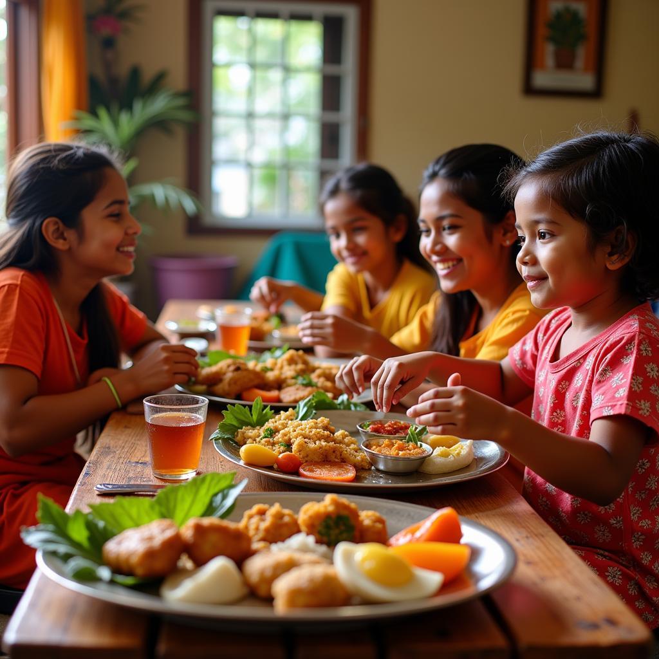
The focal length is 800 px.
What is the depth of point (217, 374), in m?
1.741
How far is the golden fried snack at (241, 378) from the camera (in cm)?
171.5
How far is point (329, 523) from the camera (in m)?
0.878
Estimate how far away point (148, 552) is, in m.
0.783
